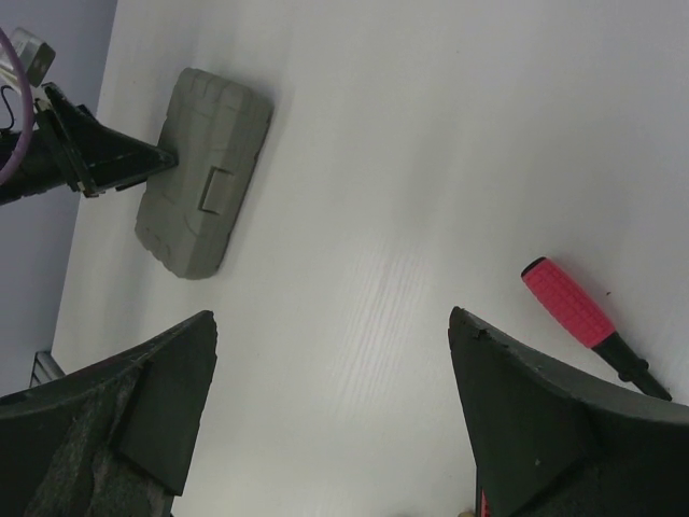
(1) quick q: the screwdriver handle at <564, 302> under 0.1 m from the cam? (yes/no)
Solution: no
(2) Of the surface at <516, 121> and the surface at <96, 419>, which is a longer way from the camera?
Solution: the surface at <516, 121>
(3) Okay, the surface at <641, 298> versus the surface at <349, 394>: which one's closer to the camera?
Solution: the surface at <641, 298>
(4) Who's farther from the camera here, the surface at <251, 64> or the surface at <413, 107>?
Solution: the surface at <251, 64>
